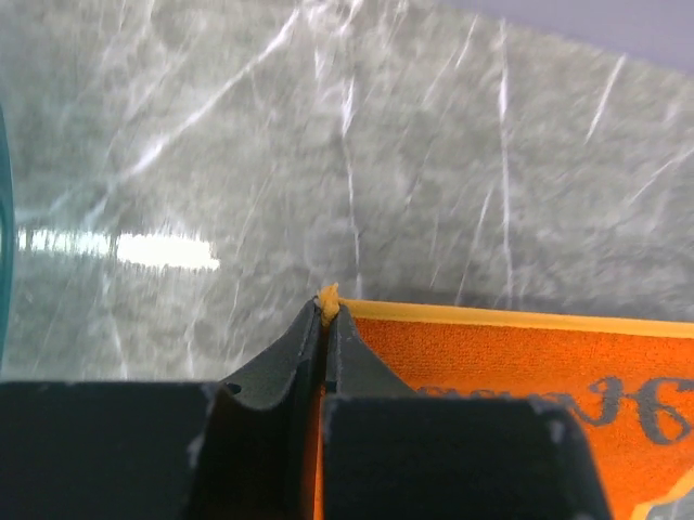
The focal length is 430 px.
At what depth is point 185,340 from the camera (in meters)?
0.220

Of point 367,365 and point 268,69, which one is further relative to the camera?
point 268,69

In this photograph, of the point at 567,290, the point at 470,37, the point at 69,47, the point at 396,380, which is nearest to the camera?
the point at 396,380

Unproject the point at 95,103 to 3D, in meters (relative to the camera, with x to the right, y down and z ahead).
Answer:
(-0.123, -0.079, 0.207)

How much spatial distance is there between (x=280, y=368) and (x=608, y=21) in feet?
1.018

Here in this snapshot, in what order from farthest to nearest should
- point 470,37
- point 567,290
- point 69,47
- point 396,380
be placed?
point 567,290, point 470,37, point 69,47, point 396,380

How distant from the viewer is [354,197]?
0.784 ft

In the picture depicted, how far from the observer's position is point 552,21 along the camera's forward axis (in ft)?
0.867

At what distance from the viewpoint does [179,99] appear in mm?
216

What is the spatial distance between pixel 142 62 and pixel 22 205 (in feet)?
0.298

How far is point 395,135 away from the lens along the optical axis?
244mm

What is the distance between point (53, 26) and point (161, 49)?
0.048m

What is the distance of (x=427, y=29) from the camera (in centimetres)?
24.7

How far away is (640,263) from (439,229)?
0.152 meters

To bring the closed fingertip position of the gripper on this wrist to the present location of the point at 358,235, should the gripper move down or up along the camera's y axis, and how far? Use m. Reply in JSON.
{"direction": "up", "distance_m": 0.033}

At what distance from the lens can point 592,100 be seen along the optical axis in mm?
275

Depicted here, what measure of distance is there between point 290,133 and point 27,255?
0.466ft

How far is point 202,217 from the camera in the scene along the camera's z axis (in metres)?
0.220

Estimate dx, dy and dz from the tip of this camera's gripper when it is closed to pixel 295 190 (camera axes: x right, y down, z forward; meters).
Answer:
(-0.021, -0.057, 0.082)

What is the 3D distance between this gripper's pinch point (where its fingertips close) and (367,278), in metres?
0.095

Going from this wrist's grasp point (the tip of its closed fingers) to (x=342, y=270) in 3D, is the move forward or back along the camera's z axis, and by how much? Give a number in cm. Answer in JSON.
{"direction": "forward", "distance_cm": 8.9}

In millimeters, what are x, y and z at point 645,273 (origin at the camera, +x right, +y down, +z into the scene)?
(207, 7, 290)

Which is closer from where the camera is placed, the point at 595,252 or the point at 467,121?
the point at 467,121

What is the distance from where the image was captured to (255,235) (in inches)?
8.93

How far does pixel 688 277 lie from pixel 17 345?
1.357 feet

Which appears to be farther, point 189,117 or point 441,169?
point 441,169

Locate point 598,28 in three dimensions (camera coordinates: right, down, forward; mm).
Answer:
(162, -150, 269)
